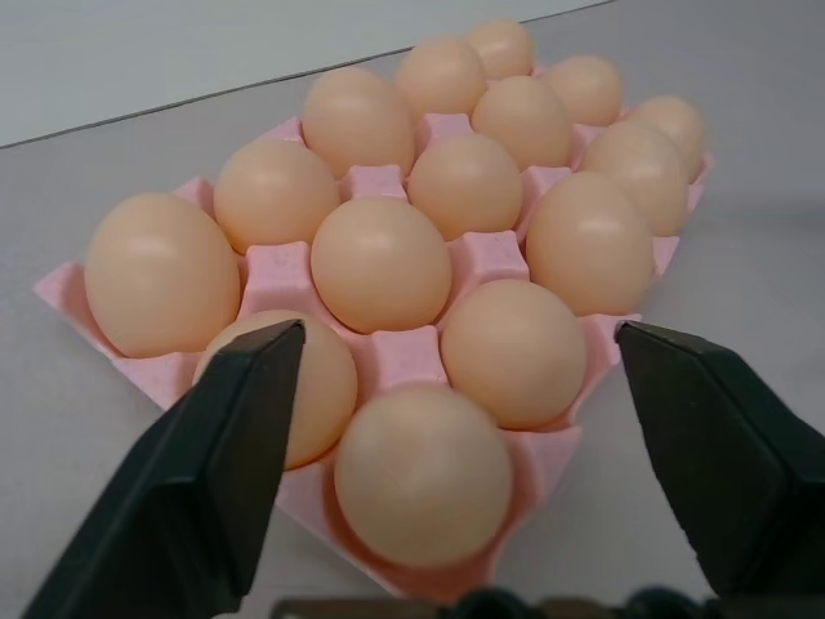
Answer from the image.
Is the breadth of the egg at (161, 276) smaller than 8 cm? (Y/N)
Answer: Y
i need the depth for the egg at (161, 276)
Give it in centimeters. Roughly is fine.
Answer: 13 cm
